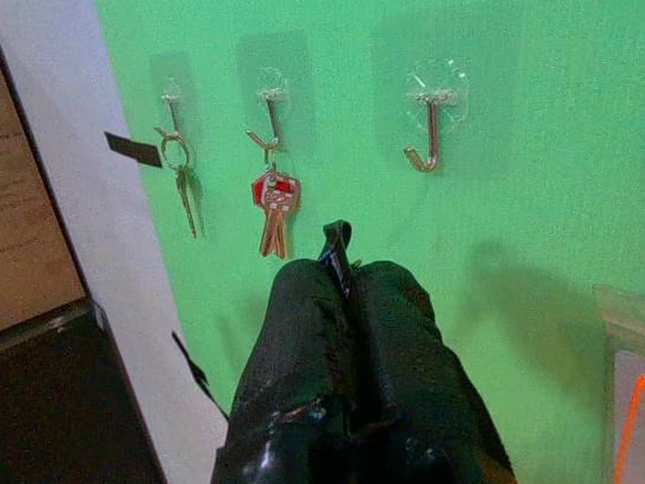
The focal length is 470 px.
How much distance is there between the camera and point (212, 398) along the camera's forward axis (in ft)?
1.48

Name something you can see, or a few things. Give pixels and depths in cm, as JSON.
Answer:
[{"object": "key", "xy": [335, 243], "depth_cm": 10.3}, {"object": "empty hook", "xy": [431, 139], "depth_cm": 16.7}]

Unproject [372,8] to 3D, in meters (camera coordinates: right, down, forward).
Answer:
(0.017, -0.083, 0.166)

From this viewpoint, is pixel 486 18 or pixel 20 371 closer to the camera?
pixel 486 18

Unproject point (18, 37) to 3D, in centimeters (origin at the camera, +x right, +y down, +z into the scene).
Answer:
(-33.3, -22.3, 49.5)

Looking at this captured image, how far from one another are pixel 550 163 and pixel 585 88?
0.075 ft

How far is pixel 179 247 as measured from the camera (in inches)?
14.56

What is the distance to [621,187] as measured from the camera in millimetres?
132

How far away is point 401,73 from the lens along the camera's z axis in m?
0.17

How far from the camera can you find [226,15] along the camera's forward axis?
22.5cm

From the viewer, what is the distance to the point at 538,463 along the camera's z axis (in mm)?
186

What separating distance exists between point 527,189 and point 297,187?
4.43 inches

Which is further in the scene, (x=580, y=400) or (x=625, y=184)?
(x=580, y=400)

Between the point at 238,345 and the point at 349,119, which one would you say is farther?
the point at 238,345

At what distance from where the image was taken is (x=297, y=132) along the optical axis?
0.22 m

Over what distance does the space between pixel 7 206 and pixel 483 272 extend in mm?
645

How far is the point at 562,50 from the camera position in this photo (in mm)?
129

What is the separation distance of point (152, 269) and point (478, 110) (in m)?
0.37
